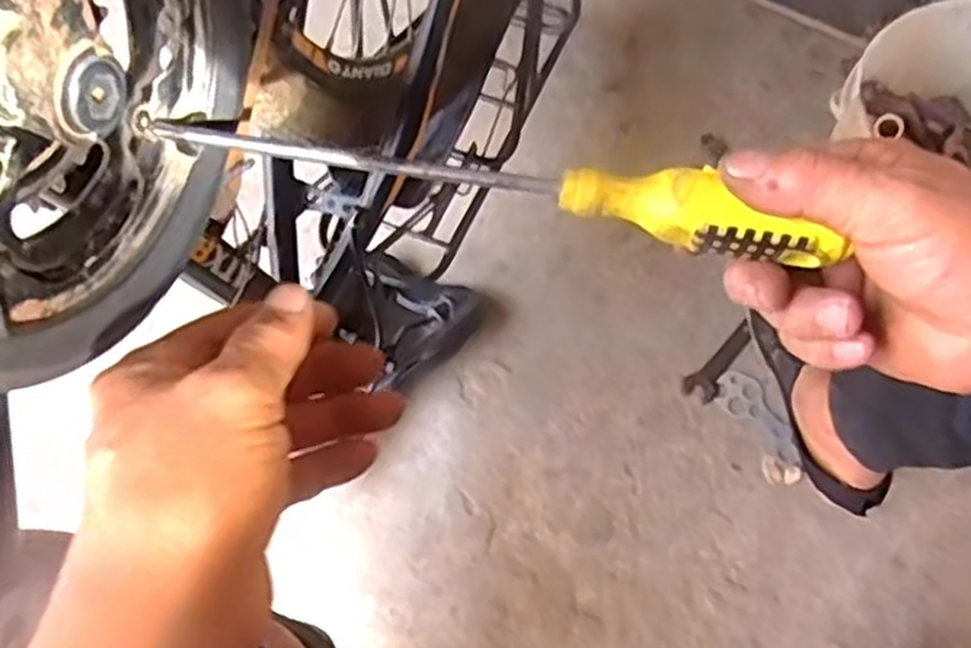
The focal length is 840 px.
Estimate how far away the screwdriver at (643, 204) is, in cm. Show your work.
Opposite edges: (148, 133), (834, 231)
Real size across the line of sight ~ 24.6 cm
Apparent size = sqrt((834 - 148)**2 + (231 - 133)**2) = 693 px
Distance from the camera = focal length * real size / apparent size = 840 * 24.6 / 693 = 29.8 cm
